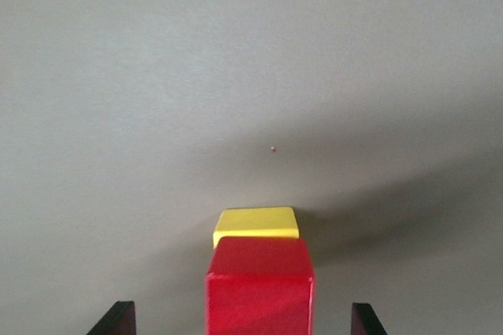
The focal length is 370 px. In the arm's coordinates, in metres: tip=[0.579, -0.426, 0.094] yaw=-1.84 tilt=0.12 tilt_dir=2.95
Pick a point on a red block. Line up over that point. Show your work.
Red block: at (261, 306)
Spot straight below the gripper: (244, 309)
Offset right in the picture ≈ 0.008 m
Offset up in the picture ≈ 0.002 m
Picture right, in the arm's axes = (cos(yaw), sin(yaw)) = (cos(-1.84), sin(-1.84)) = (-0.266, -0.964)
Picture up, in the arm's axes = (-sin(yaw), cos(yaw)) = (0.964, -0.266)
Move = offset right × picture right + offset up × picture up = 0.008 × (-0.266, -0.964) + 0.002 × (0.964, -0.266) = (0.000, -0.008) m
Goal = tip + move = (0.579, -0.426) + (0.000, -0.008) = (0.579, -0.434) m
Distance to move = √(0.000² + (-0.008)²) = 0.008 m
Lined up to begin with (within 0.02 m)? 0.008 < 0.02, so yes
